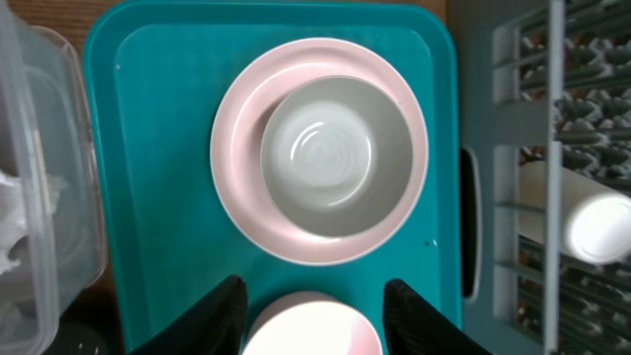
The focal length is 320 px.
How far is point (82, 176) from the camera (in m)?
0.235
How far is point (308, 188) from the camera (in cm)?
28.1
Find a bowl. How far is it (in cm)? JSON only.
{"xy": [308, 324], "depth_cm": 26.4}
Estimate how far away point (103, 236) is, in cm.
24.1
